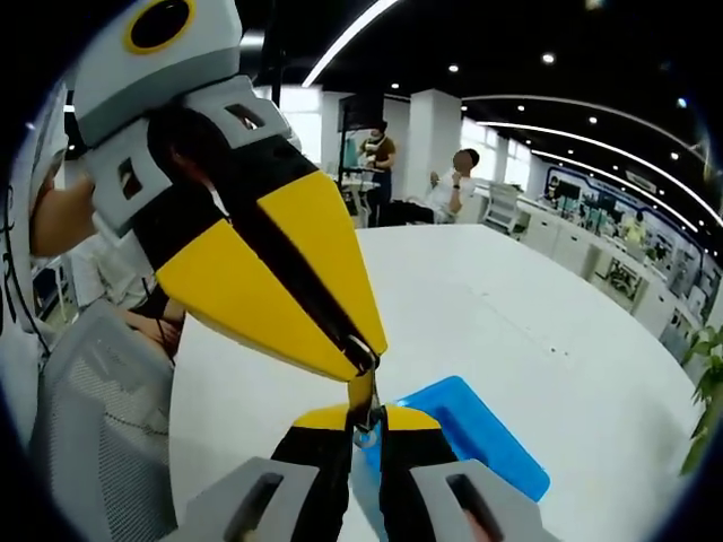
Operator: Between the blue container at (480, 447) and the white table at (542, 328), what's closest to the camera?
Robot: The blue container.
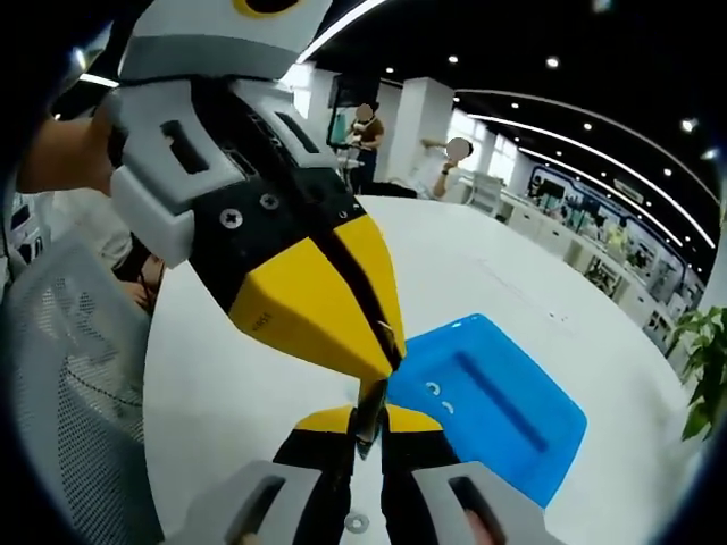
Operator: Between the point at (301, 95) and the thin grey metal tweezers at (366, 411), what's closest to the camera?
Robot: The thin grey metal tweezers at (366, 411).
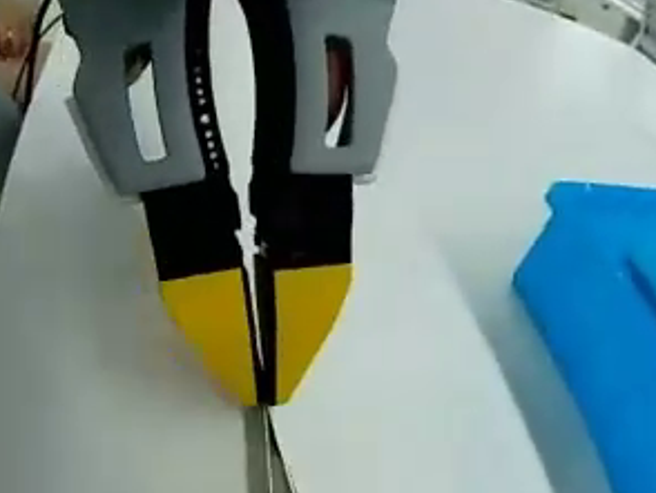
Operator: Between the point at (85, 92) and the tweezers at (268, 489), what's closest to the camera?
Robot: The point at (85, 92).
